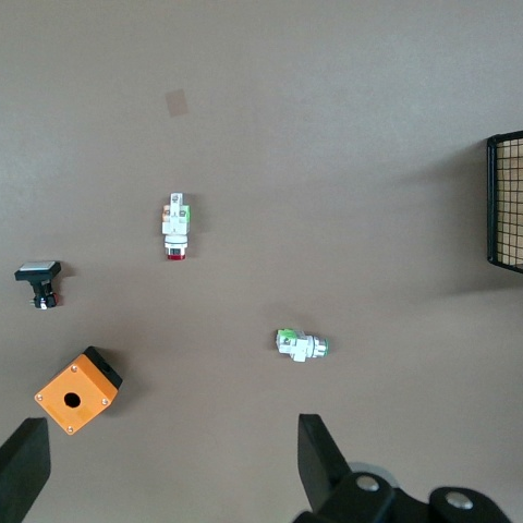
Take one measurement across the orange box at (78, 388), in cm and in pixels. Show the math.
Real size ≈ 7.3 cm
Endpoints: (62, 371), (100, 413)
Size in the image = √((100 − 62)² + (413 − 371)²) = 57 px
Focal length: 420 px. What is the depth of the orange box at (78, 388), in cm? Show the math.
Depth = focal length × real size ÷ size in the image = 420 × 7.3 ÷ 57 = 53.8 cm
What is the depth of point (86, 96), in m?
0.528
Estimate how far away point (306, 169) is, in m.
0.528
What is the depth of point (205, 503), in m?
0.631
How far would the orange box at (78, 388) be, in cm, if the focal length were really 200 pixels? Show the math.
Depth = focal length × real size ÷ size in the image = 200 × 7.3 ÷ 57 = 25.6 cm
